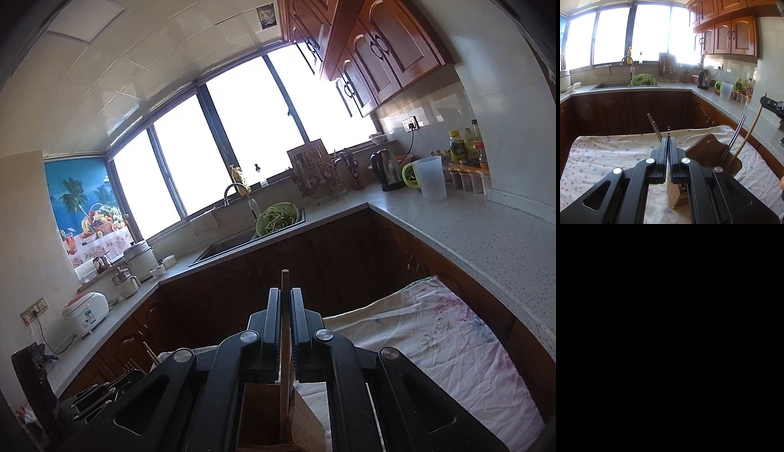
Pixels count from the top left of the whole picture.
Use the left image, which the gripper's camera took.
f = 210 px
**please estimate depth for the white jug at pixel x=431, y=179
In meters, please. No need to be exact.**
0.64m

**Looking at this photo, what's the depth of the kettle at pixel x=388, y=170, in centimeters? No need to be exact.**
101cm

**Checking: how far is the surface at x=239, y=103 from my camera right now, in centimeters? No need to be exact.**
158cm

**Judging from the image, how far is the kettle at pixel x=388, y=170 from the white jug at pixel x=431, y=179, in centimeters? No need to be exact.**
40cm

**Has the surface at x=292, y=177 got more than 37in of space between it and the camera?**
yes

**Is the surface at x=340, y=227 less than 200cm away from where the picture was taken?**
yes

